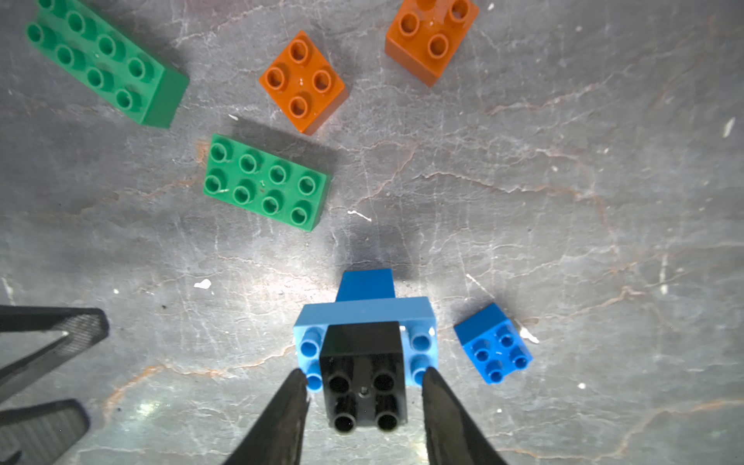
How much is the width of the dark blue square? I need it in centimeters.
3.1 cm
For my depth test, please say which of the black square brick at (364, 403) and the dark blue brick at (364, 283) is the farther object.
the dark blue brick
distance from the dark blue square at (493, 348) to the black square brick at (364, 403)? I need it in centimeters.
9.8 cm
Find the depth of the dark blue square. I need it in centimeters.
15.7 cm
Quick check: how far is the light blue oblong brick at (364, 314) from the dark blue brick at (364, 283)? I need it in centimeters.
3.3 cm
